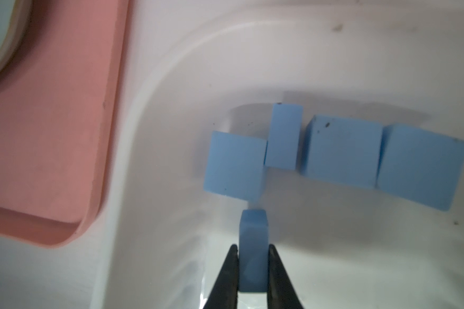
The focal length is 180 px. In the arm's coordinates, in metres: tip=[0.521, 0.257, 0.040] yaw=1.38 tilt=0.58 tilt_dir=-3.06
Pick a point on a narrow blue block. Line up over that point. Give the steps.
Narrow blue block: pixel (253, 231)
Where the gripper would land: (253, 253)
Gap right in the image: about 0.002 m
Gap up in the image: about 0.014 m
Image right, in the arm's axes = (cos(yaw), sin(yaw)) = (cos(1.38), sin(1.38)) = (0.190, 0.982)
Image up, in the arm's axes = (-sin(yaw), cos(yaw)) = (-0.982, 0.190)
Move = gap right * image right + gap up * image up = 0.002 * (0.190, 0.982) + 0.014 * (-0.982, 0.190) = (-0.013, 0.005) m
New position = tip + move = (0.521, 0.257) + (-0.013, 0.005) = (0.508, 0.262) m
Length of the move = sqrt((-0.013)^2 + 0.005^2) = 0.014 m
Lined up before the move (within 0.02 m)? 0.014 < 0.02, so yes
